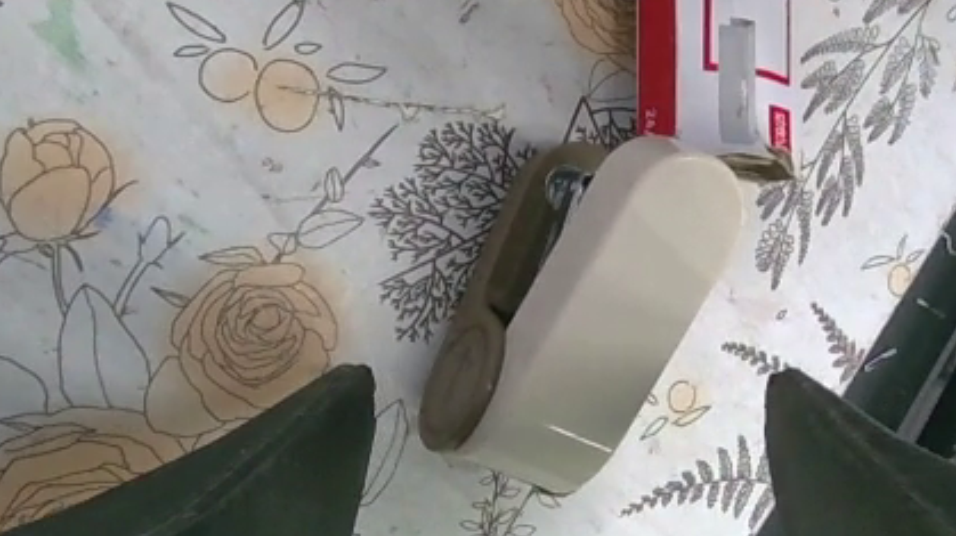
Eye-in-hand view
The arm's lateral step to align the jaws with the stapler at <605, 256> is 0.7 cm right.
Along where the gripper points, the separation between its tips and the stapler at <605, 256> is 0.9 cm.
